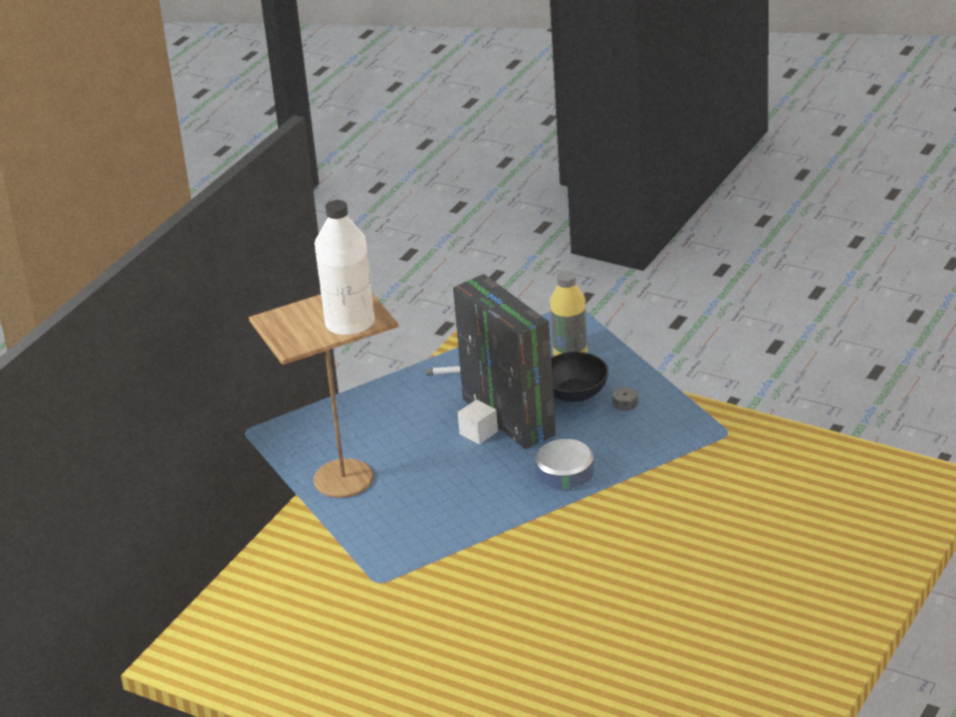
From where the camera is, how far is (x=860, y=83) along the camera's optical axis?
6208mm

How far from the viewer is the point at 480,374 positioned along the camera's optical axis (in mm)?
3459

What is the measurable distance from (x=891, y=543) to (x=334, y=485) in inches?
31.92

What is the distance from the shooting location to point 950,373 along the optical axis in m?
5.092

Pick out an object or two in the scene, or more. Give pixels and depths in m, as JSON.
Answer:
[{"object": "bowl", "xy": [578, 375], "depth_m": 3.562}, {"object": "gear", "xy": [624, 398], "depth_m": 3.486}]

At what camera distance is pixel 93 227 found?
16.600 feet

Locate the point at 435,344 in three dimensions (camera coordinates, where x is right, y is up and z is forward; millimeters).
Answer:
(-98, 33, 5323)

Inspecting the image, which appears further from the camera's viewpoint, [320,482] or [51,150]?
[51,150]

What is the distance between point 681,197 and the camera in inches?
220.86

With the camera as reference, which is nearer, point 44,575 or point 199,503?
point 44,575

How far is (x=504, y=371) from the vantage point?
3.388 meters

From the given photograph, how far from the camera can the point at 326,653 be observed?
3090mm

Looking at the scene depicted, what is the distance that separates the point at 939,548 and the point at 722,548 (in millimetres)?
299

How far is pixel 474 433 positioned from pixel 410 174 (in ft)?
8.525

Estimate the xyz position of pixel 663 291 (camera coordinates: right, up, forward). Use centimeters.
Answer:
(44.0, 15.9, 544.0)

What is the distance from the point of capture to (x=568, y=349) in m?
3.595

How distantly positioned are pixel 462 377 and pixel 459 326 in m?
0.098

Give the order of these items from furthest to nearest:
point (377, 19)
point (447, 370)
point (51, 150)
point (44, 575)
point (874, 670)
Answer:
point (377, 19) > point (51, 150) > point (447, 370) > point (44, 575) > point (874, 670)
